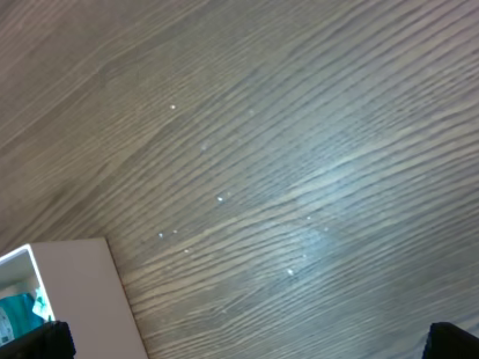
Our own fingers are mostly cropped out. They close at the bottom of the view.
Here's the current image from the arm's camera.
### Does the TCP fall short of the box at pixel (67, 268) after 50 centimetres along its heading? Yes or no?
No

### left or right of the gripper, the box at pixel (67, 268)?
The answer is left.

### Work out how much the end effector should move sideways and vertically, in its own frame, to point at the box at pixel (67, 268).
Move 16.2 centimetres left and 12.2 centimetres down.

